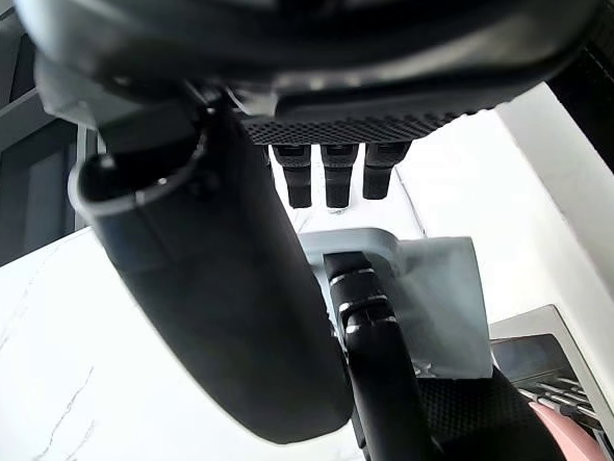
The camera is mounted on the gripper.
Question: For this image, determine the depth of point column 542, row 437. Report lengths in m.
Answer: Roughly 0.13m

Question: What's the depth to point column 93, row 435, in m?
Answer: Roughly 0.71m

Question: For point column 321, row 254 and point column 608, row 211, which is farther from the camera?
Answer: Point column 608, row 211

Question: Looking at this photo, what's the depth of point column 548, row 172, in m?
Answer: Roughly 0.19m

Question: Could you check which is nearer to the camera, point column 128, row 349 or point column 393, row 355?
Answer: Point column 393, row 355

